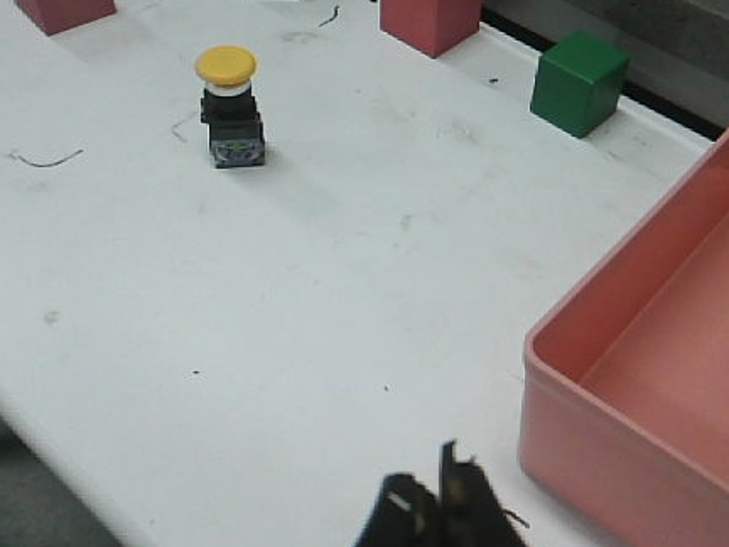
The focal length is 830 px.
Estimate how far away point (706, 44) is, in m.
0.580
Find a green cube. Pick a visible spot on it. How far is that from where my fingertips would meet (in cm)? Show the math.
Where the fingertips would meet: pixel (441, 536), depth ≈ 11.7 cm
Green cube: pixel (581, 73), depth ≈ 58.7 cm
Ahead = object depth - fingertip depth = 58.7 - 11.7 = 47.0 cm
Right of the fingertips ≈ 11.0 cm
Down from the fingertips ≈ -19.7 cm
Total distance = √(ahead² + right² + down²) = √(47.0² + 11.0² + (-19.7)²) = 52.1 cm
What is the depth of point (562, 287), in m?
0.525
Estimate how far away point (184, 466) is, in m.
0.430
